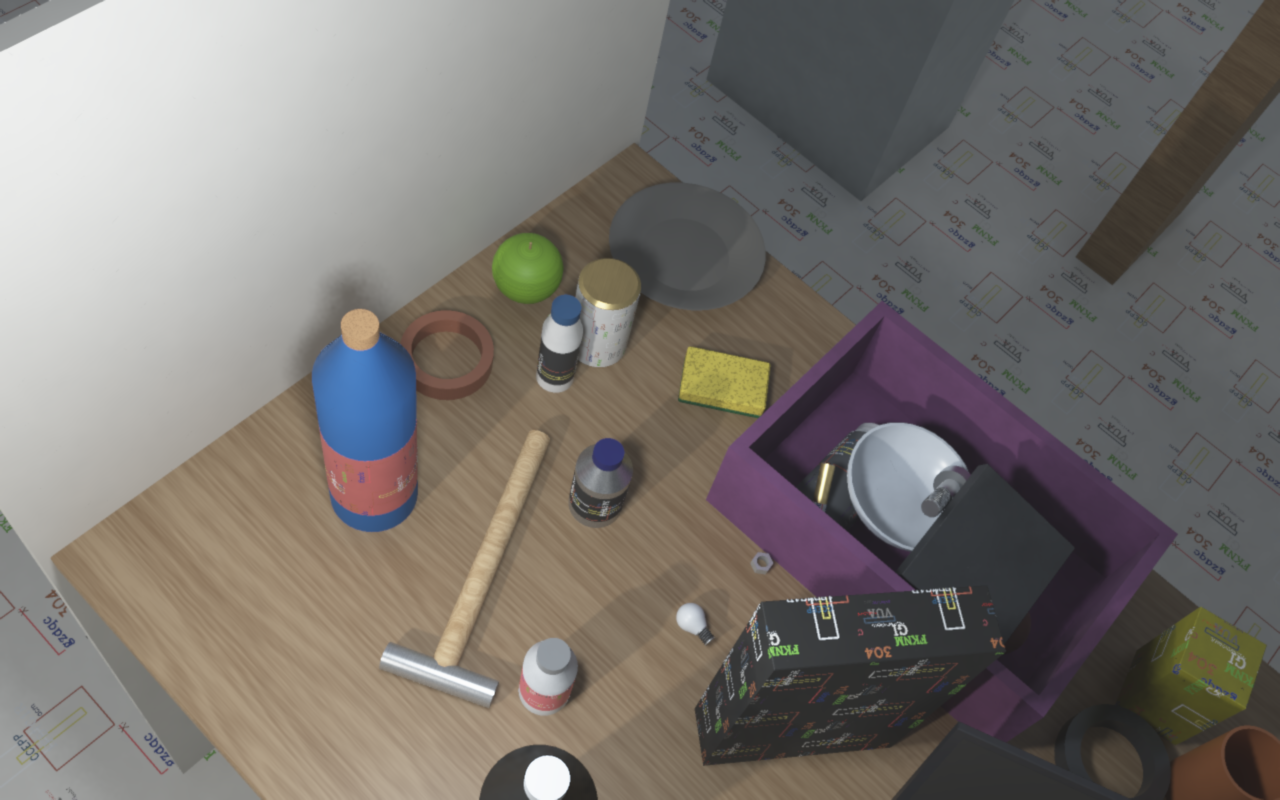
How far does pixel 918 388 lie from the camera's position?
53.91 inches

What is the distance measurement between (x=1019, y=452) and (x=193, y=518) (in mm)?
848

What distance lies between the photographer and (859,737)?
1.165 metres

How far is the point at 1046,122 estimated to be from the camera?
2.862 meters

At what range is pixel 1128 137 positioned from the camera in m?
2.876

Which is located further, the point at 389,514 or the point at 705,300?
the point at 705,300

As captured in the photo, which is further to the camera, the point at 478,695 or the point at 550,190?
the point at 550,190

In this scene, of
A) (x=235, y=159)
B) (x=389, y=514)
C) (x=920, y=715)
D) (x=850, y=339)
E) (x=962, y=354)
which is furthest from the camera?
(x=962, y=354)

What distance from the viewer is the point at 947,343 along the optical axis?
8.207 feet

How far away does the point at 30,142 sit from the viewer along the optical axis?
0.831 m

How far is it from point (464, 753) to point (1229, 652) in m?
0.725

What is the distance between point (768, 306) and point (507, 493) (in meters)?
0.403

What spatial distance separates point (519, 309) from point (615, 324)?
0.151m

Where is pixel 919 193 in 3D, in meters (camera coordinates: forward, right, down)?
(2.695, 0.603, -0.445)

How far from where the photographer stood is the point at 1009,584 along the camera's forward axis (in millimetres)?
1216

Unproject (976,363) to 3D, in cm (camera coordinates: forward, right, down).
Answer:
(248.7, 67.0, -7.3)

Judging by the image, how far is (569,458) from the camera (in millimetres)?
1329
